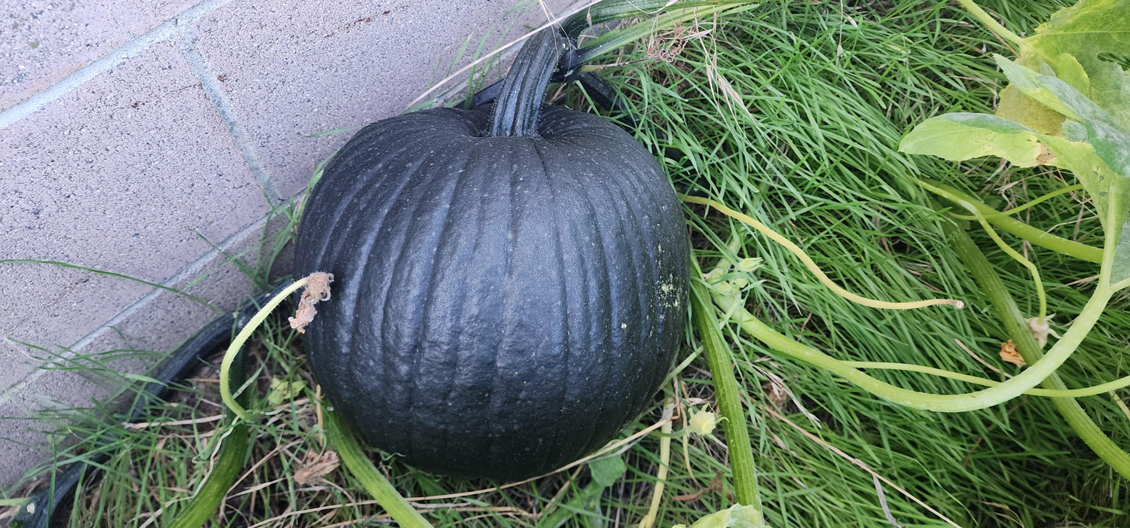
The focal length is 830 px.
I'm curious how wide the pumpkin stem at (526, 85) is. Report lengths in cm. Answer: 3.2 cm.
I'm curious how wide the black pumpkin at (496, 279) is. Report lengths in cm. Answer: 26.9 cm.
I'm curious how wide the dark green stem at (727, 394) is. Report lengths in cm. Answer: 1.9 cm.
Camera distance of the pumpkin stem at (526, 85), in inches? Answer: 24.6 in.
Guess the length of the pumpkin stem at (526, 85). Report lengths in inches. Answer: 3.6 in.
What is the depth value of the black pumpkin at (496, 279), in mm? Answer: 531 mm.
